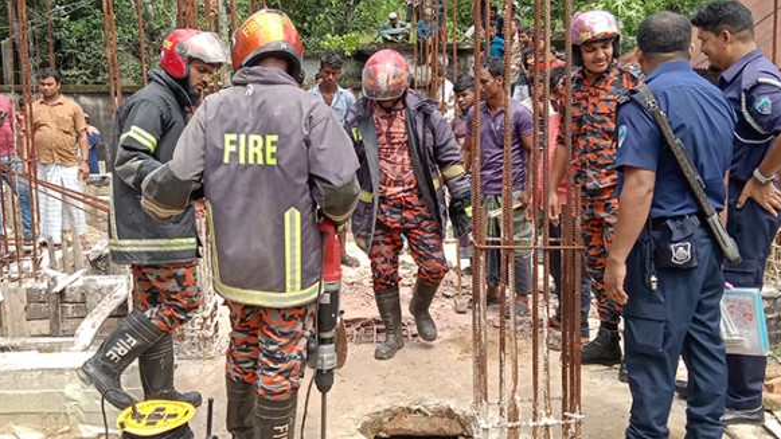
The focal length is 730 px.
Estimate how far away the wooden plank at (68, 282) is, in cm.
576.6
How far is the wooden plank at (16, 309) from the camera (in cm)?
552.3
